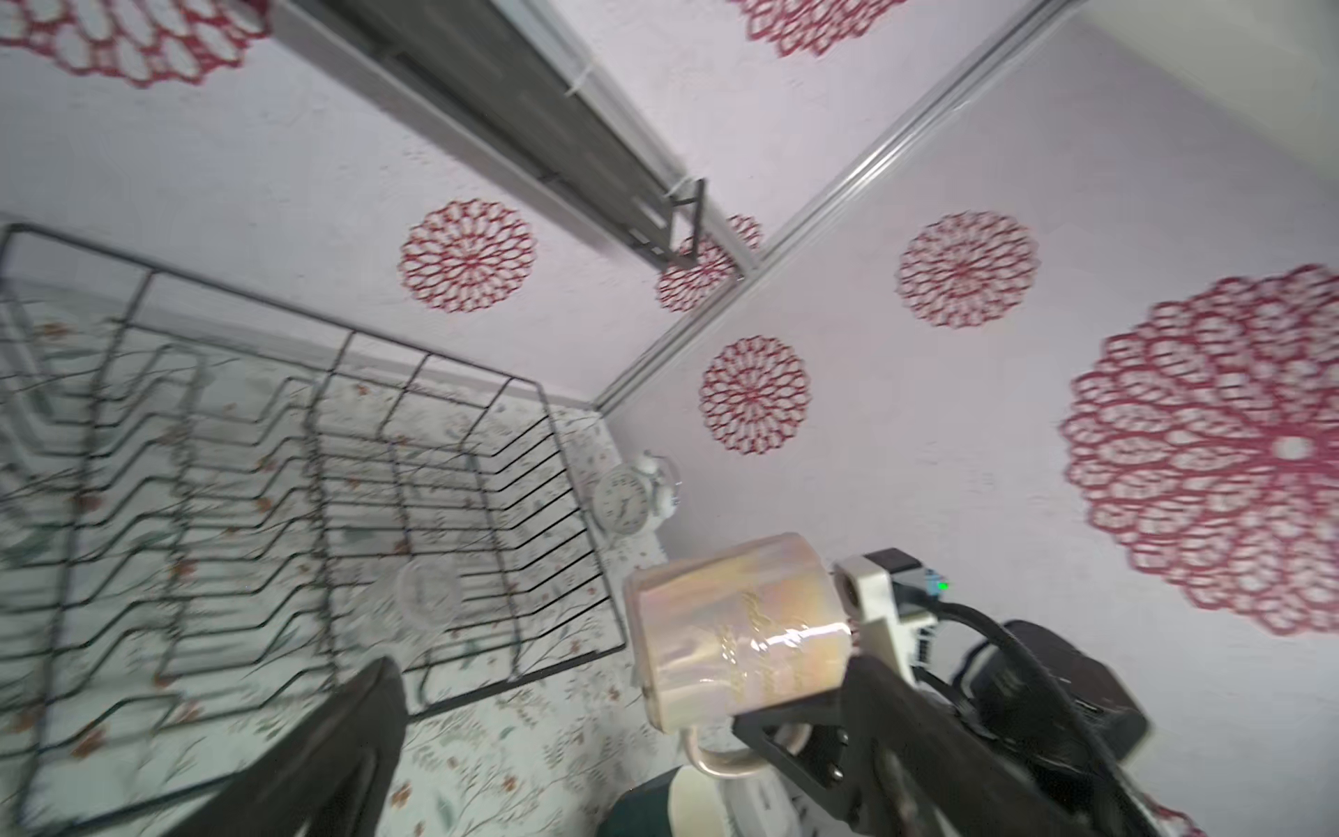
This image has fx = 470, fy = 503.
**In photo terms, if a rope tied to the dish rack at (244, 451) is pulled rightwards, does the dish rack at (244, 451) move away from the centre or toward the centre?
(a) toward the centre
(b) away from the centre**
(a)

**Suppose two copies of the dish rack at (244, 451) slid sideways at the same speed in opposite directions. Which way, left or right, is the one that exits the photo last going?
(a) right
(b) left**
(a)

